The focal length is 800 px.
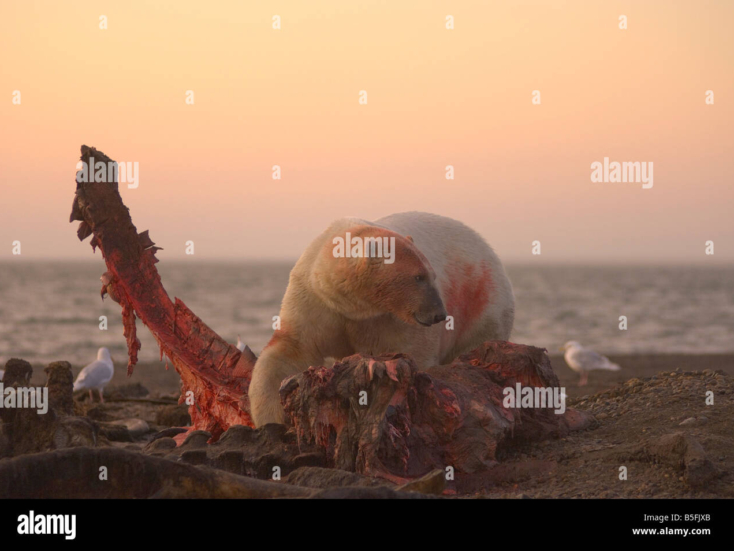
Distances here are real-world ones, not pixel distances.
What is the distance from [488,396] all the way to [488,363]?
1.55 feet

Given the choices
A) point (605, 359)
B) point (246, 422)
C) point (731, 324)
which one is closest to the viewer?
point (246, 422)

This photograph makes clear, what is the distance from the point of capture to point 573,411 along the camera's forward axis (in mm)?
6514

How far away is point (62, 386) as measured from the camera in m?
7.34

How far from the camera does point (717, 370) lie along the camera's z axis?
26.9ft

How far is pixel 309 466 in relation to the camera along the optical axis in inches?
201

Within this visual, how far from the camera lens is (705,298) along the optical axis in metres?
59.6

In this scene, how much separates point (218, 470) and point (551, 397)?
3.11 metres

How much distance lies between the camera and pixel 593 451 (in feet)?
18.5

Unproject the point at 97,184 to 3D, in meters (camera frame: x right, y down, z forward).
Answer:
(-2.39, -0.81, 7.14)

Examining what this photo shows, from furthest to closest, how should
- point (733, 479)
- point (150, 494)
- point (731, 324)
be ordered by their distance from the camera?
point (731, 324), point (733, 479), point (150, 494)

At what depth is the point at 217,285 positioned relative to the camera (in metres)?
74.3

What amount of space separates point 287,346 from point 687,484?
3.31 metres

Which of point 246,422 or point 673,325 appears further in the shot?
point 673,325

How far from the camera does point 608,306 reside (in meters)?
53.0

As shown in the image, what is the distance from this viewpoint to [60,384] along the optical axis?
24.0 feet

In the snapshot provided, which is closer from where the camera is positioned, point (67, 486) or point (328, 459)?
point (67, 486)

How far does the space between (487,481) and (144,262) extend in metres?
3.95

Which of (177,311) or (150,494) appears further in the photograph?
(177,311)

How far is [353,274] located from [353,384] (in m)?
1.28

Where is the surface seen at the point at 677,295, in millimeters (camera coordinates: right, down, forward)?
(24492, 1551, 63660)

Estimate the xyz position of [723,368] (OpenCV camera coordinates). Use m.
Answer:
(6.96, 1.82, 15.75)

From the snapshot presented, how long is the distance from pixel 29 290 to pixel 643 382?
6529 centimetres
